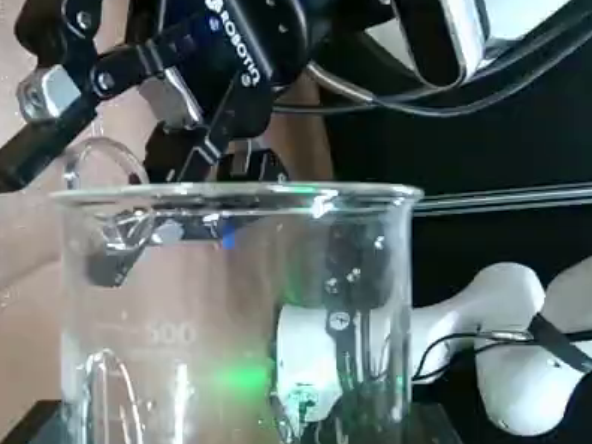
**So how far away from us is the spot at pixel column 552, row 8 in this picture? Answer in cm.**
31.4 centimeters

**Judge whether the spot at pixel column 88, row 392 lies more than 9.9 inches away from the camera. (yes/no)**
No

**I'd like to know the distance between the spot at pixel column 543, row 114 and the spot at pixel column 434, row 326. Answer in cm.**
73.7 centimeters

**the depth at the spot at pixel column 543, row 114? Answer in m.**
1.341 meters

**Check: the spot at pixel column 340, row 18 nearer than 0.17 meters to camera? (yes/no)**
No

